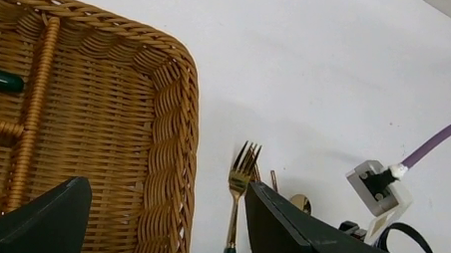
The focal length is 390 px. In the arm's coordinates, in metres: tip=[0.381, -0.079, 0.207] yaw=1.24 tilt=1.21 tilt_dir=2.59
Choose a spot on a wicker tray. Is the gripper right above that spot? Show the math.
Wicker tray: at (179, 130)
Going straight down, the gripper lands at: (52, 218)
Gap right in the image ~ 0.082 m
Gap up in the image ~ 0.072 m
Image right, in the arm's axes = (cos(yaw), sin(yaw)) = (cos(1.24), sin(1.24)) = (0.325, 0.946)
Image up, in the arm's axes = (-sin(yaw), cos(yaw)) = (-0.946, 0.325)
Move = gap right * image right + gap up * image up = 0.082 * (0.325, 0.946) + 0.072 * (-0.946, 0.325) = (-0.041, 0.101) m
New position = tip + move = (0.381, -0.079) + (-0.041, 0.101) = (0.340, 0.022) m
Distance to move = sqrt((-0.041)**2 + 0.101**2) = 0.109 m
Lined up (within 0.02 m)? 0.109 >= 0.02, so no
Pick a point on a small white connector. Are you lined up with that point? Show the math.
Small white connector: at (377, 187)
Going straight down, the gripper lands at: (52, 218)
Gap right in the image ~ 0.210 m
Gap up in the image ~ 0.025 m
Image right, in the arm's axes = (cos(yaw), sin(yaw)) = (cos(1.24), sin(1.24)) = (0.325, 0.946)
Image up, in the arm's axes = (-sin(yaw), cos(yaw)) = (-0.946, 0.325)
Move = gap right * image right + gap up * image up = 0.210 * (0.325, 0.946) + 0.025 * (-0.946, 0.325) = (0.045, 0.207) m
New position = tip + move = (0.381, -0.079) + (0.045, 0.207) = (0.426, 0.128) m
Distance to move = sqrt(0.045**2 + 0.207**2) = 0.212 m
Lined up (within 0.02 m)? 0.212 >= 0.02, so no
